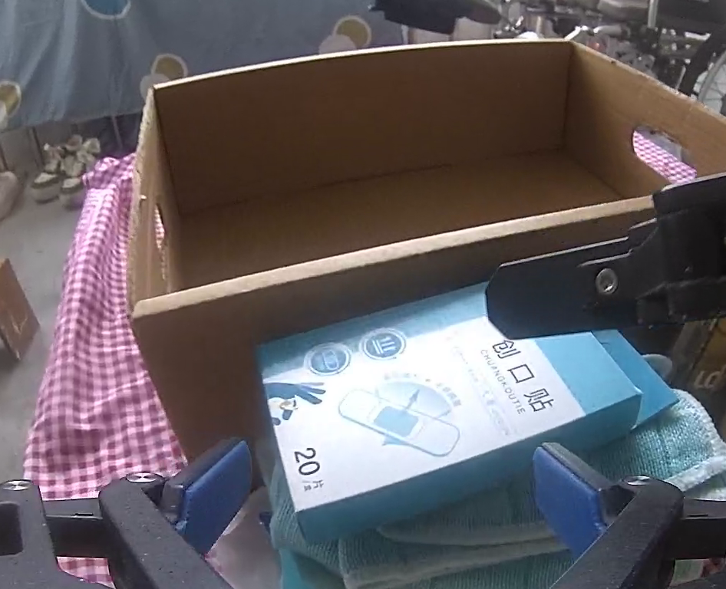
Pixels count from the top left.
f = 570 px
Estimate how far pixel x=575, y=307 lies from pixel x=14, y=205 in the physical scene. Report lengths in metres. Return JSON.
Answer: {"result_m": 1.823}
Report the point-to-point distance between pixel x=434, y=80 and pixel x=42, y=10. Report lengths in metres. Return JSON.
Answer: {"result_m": 1.501}
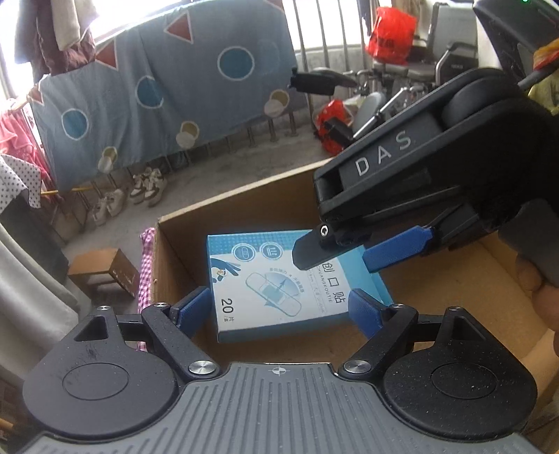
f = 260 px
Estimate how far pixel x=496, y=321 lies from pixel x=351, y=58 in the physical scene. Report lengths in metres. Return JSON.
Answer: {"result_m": 1.722}
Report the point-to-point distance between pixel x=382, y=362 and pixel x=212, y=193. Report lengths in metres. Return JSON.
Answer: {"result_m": 1.321}
